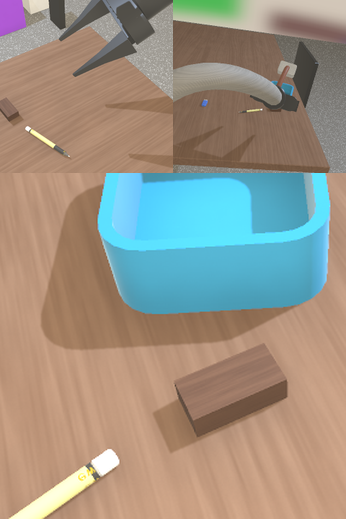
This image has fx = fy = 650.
From where the picture was taken, the surface at x=75, y=319 is about 34 centimeters away.
From where the picture was taken, the surface at x=163, y=320 is about 33 centimeters away.
From where the picture was taken, the surface at x=83, y=512 is about 27 centimeters away.
From where the picture was taken, the block at pixel x=230, y=389 is about 28 centimeters away.
From where the picture was taken, the tray at pixel x=216, y=193 is about 38 centimeters away.
From where the picture was taken, the surface at x=97, y=241 is about 37 centimeters away.
